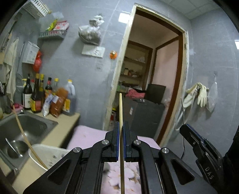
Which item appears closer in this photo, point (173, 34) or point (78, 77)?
point (78, 77)

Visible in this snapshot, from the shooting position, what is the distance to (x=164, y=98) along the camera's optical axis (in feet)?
4.25

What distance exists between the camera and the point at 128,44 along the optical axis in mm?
1853

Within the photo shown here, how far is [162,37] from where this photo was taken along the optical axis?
149.6 cm

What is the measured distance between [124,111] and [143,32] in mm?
1792

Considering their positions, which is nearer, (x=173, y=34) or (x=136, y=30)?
(x=173, y=34)

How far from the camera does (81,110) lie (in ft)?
2.26

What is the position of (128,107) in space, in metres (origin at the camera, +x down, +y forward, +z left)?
(0.098, 1.375, -0.119)

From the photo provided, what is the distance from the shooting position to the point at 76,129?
454 mm

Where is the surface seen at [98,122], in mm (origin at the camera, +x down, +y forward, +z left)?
(183, 736, 182)

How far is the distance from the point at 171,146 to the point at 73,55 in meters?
1.40

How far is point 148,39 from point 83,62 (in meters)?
1.93

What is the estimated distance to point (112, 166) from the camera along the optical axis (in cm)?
27.4

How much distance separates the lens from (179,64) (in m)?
0.86

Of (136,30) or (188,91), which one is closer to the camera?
(188,91)

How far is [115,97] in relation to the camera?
2.04 meters

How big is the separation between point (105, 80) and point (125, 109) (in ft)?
2.74
